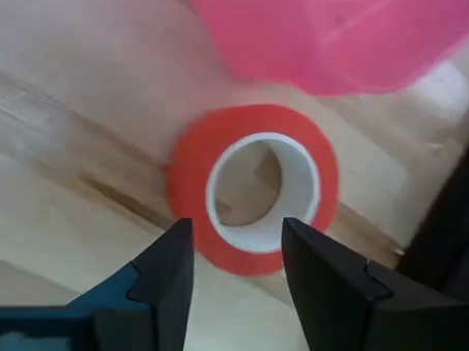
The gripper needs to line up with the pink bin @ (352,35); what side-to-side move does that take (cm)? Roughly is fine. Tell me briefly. About 5 cm right, I think.
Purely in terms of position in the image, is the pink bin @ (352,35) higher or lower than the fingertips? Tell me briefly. In the image, the pink bin @ (352,35) appears higher than the fingertips.
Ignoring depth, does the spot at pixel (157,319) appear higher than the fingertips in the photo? No.
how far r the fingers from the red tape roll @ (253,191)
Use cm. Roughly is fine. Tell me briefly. Around 4 cm to the red tape roll @ (253,191).
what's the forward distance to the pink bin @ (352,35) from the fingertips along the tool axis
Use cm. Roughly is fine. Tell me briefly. 6 cm more.
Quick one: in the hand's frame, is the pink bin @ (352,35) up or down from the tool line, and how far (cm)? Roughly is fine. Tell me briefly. That's 6 cm up, gripper frame.
